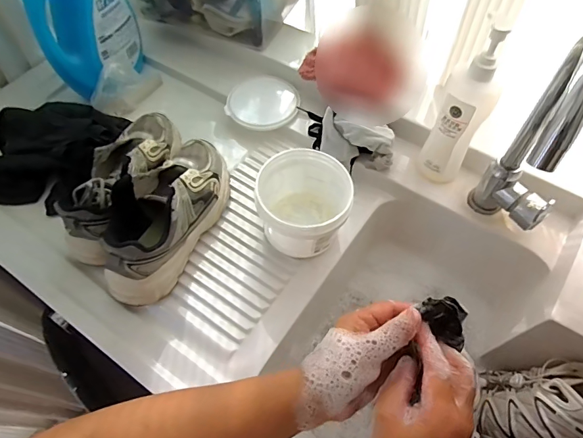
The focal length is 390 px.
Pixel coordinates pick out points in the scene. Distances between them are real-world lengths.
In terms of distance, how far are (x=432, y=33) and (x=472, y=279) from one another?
0.383m

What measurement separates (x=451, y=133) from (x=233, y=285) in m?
0.355

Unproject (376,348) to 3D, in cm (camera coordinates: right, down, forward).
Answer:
(6.9, 10.5, 31.0)

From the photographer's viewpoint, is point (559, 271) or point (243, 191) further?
point (243, 191)

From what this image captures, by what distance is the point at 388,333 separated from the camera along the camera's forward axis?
12.36 inches

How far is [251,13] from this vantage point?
69.0cm

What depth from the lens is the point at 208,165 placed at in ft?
1.903

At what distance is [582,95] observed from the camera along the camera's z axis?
29.1 cm

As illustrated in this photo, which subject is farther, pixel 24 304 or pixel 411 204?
pixel 24 304

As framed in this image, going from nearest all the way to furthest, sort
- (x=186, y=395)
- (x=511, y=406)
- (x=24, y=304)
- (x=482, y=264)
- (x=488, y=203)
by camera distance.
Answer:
(x=186, y=395) → (x=511, y=406) → (x=488, y=203) → (x=482, y=264) → (x=24, y=304)

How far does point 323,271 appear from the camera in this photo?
21.78 inches

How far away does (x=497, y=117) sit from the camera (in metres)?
0.615

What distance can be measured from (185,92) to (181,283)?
1.717 ft

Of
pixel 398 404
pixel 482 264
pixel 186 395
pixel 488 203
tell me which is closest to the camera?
pixel 398 404

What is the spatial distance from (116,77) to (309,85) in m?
0.328

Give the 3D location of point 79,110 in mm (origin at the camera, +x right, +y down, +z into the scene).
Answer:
(-361, -183, 691)

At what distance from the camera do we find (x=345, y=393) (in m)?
0.311

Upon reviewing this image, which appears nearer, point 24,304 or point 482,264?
point 482,264

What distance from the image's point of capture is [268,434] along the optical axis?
1.056 feet

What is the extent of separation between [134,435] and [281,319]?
0.238 meters

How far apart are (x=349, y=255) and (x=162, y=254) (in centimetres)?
27.0

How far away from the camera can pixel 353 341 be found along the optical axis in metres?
0.318

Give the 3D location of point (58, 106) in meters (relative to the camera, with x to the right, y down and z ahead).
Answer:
(-0.384, -0.183, 0.668)
